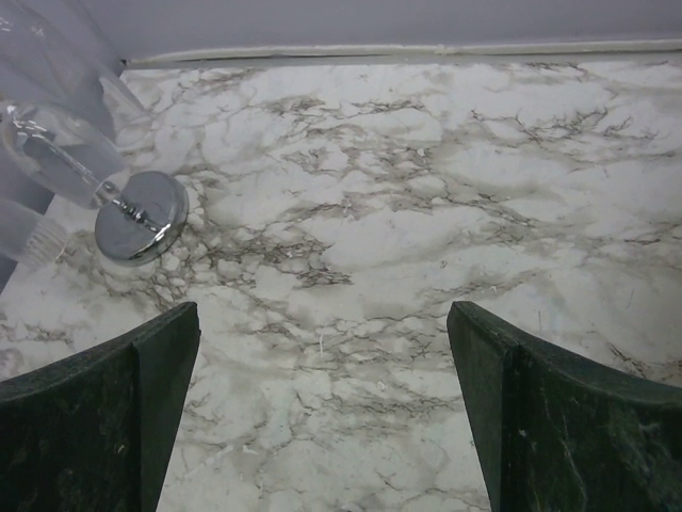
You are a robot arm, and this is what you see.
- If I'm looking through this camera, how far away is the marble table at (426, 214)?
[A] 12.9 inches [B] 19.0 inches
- [B] 19.0 inches
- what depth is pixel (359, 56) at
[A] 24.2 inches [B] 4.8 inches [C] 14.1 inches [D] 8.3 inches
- [A] 24.2 inches
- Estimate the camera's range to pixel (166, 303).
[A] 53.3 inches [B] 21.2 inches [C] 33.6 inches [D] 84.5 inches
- [B] 21.2 inches
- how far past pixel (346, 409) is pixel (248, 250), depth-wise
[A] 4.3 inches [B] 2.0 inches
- [A] 4.3 inches
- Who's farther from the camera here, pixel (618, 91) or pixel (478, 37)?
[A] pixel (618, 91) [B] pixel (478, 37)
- [B] pixel (478, 37)
